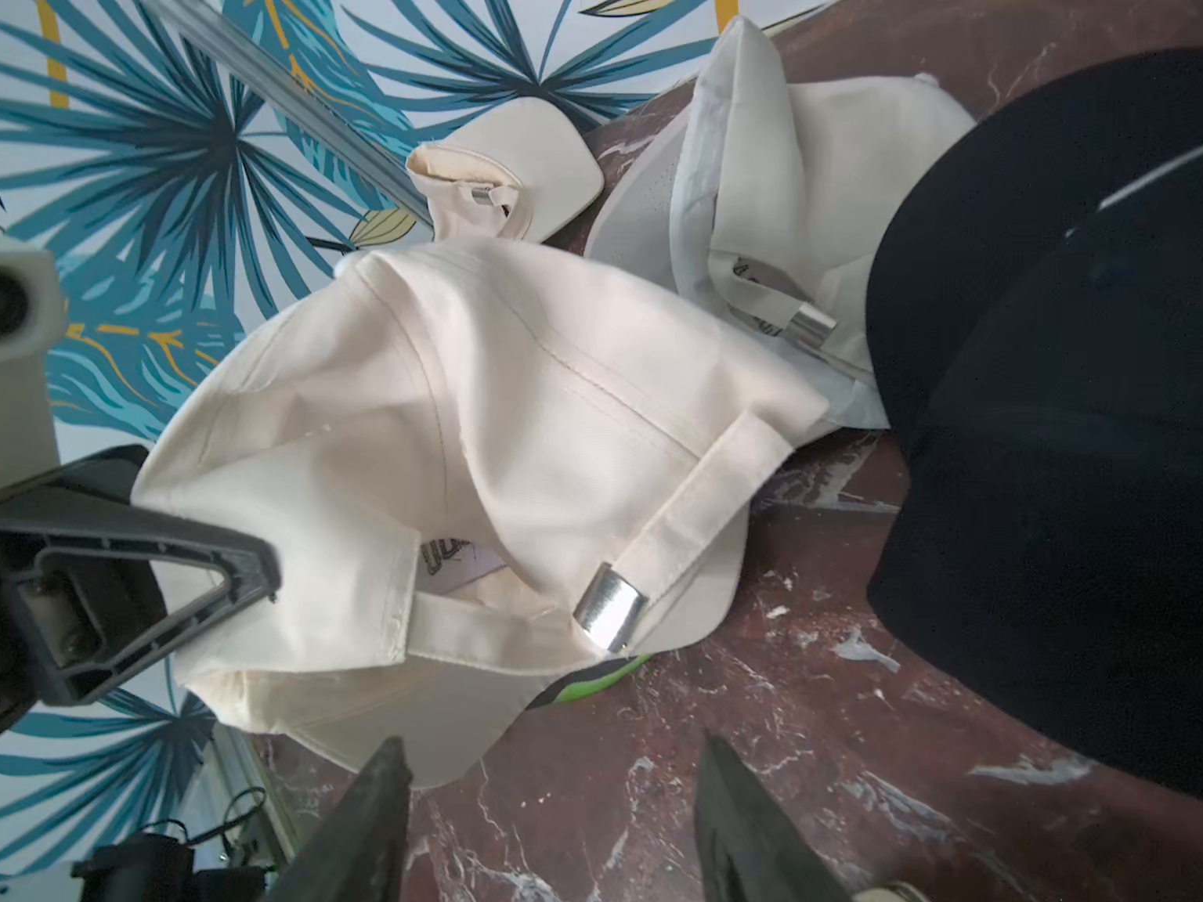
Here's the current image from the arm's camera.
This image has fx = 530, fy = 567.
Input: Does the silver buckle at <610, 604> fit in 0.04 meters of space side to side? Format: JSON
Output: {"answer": true}
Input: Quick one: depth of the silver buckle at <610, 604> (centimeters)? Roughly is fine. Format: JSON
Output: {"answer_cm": 17}
